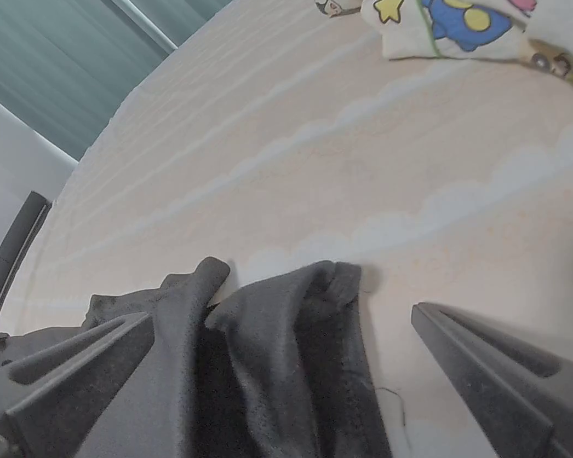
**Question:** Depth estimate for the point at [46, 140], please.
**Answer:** Along the camera's viewing axis, the point at [46, 140] is 187 cm out.

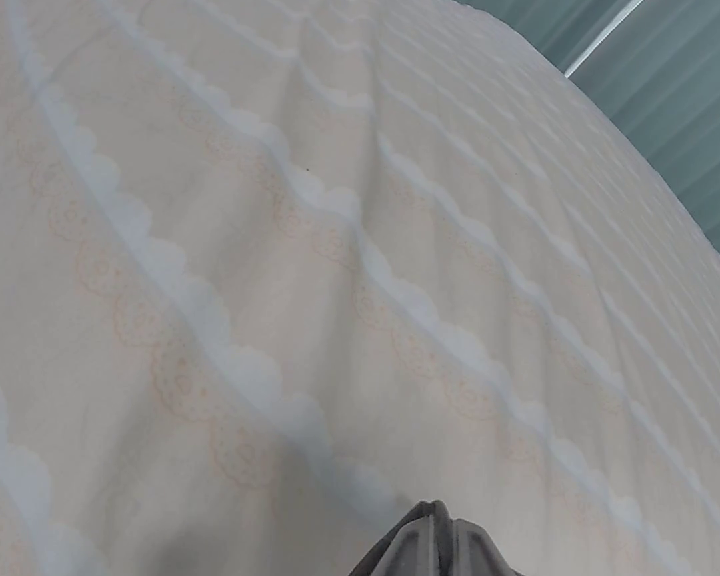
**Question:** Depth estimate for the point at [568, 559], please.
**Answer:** Along the camera's viewing axis, the point at [568, 559] is 10 cm out.

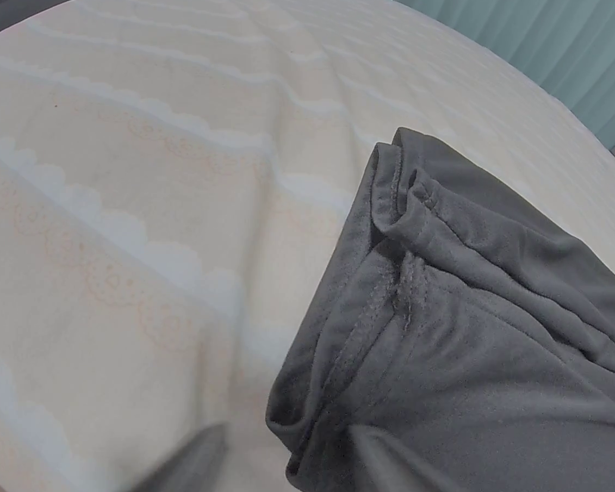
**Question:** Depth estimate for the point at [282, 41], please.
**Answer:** Along the camera's viewing axis, the point at [282, 41] is 26 cm out.

